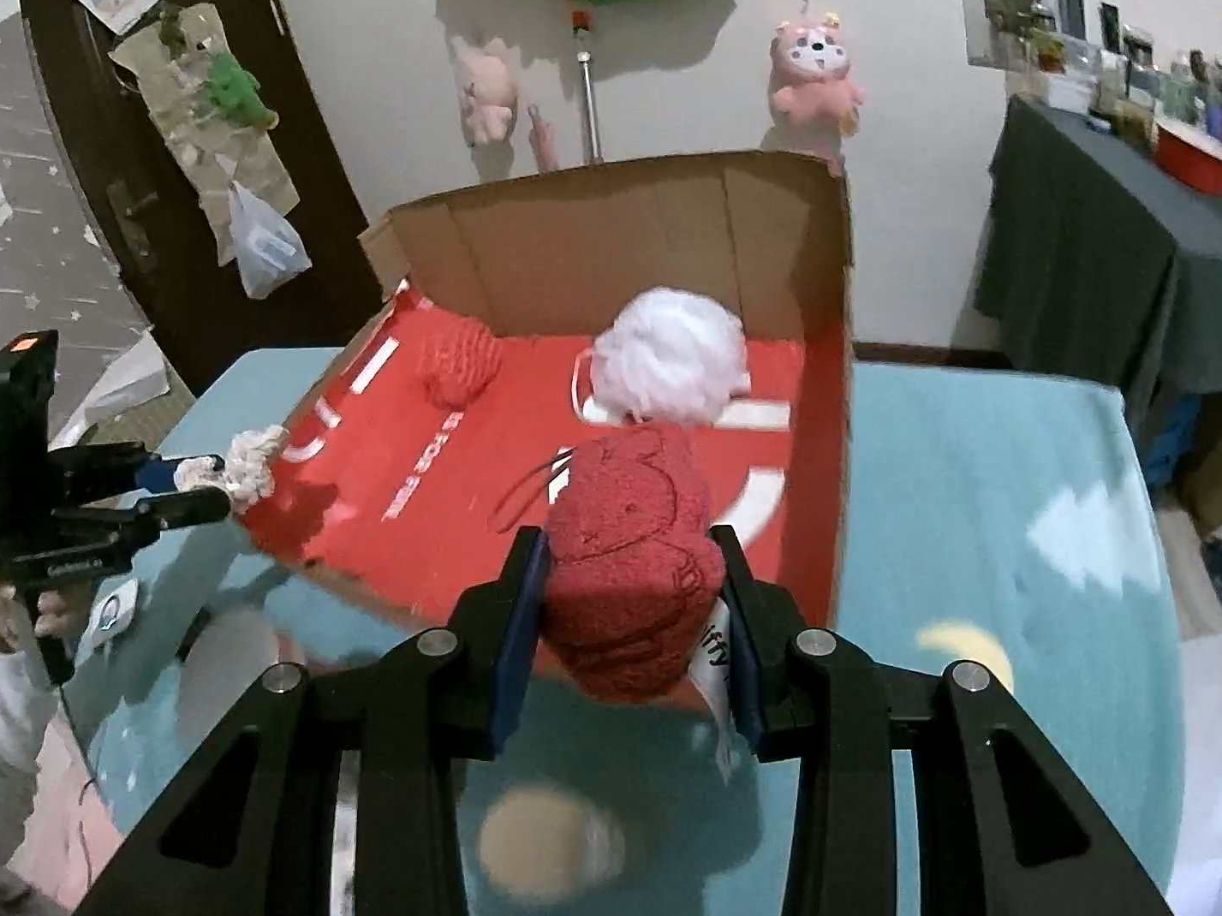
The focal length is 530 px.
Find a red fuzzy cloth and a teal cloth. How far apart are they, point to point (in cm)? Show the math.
Red fuzzy cloth: pixel (637, 573), depth: about 9.6 cm
Teal cloth: pixel (961, 460), depth: about 25.7 cm
Gap in the image plane: about 19.1 cm
Depth gap = 25.7 - 9.6 = 16.1 cm
Total distance = sqrt(gap in the image plane^2 + depth gap^2) = sqrt(19.1^2 + 16.1^2) = 25.0 cm
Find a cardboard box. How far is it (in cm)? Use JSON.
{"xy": [547, 256], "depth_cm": 37.4}
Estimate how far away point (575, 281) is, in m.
0.38
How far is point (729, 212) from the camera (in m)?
0.31
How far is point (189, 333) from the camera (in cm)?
101.4
